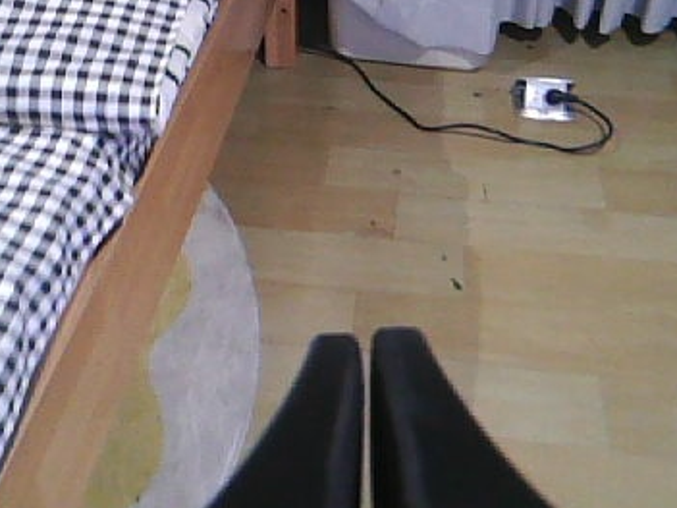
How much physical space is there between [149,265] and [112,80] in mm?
224

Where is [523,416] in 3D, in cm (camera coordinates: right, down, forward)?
(25.0, 21.7, 131.4)

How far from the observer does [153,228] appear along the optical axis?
105.0 centimetres

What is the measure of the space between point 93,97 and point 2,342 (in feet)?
0.894

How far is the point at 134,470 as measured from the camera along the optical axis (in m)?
1.215

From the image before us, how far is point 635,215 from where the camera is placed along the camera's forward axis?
5.413 feet

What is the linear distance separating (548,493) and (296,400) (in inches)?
46.83

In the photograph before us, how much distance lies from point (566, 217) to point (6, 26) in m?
1.025

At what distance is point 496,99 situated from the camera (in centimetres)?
192.7

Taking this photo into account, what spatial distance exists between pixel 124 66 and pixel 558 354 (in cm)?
78.2

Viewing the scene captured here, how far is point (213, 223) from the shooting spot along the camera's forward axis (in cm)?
157.9

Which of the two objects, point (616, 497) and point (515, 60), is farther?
point (515, 60)

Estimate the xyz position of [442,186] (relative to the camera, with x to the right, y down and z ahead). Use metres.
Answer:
(0.187, -0.120, 1.700)

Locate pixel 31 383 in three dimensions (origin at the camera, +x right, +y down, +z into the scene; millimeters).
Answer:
(-241, 100, 776)

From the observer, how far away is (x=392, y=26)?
1.891 metres

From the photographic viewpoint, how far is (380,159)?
5.765 ft

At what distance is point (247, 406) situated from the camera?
4.255 ft

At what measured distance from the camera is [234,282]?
4.828ft

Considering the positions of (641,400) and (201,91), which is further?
(641,400)

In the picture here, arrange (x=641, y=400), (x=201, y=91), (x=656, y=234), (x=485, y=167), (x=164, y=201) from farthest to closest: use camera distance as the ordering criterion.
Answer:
(x=485, y=167) > (x=656, y=234) > (x=641, y=400) > (x=201, y=91) > (x=164, y=201)

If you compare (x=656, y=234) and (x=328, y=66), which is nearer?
(x=656, y=234)

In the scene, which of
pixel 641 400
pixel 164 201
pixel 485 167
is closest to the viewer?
pixel 164 201

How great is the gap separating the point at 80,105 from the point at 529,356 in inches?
30.35
